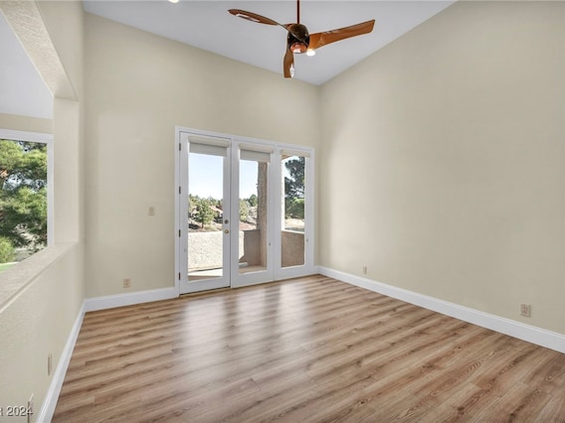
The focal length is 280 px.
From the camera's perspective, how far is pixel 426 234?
3.57m

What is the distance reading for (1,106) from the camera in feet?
15.2

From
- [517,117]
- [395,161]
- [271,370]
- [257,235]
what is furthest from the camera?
[257,235]

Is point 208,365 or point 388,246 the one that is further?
point 388,246

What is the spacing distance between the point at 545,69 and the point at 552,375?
106 inches

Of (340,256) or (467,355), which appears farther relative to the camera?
(340,256)

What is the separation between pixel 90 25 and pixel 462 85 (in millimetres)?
4553

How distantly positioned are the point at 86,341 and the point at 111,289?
0.98 metres

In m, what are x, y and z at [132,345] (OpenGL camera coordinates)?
(-1.40, -1.26, -2.69)

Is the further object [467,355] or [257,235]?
[257,235]

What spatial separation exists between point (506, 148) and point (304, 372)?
295 cm

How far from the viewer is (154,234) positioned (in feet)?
12.9

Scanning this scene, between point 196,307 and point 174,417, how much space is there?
77.1 inches

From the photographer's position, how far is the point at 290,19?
140 inches

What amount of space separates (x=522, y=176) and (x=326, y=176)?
9.99ft

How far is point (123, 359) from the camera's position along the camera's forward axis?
7.97 ft

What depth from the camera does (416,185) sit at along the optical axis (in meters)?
3.69

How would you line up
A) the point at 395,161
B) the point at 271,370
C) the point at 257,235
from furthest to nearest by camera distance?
1. the point at 257,235
2. the point at 395,161
3. the point at 271,370

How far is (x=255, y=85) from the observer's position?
472 cm

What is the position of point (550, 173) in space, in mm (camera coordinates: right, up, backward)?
(2518, 360, -2503)

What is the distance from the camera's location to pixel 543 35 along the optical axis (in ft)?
8.27

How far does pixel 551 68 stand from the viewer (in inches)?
97.4

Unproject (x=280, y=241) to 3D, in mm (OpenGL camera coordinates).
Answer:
(-34, -541, -4979)
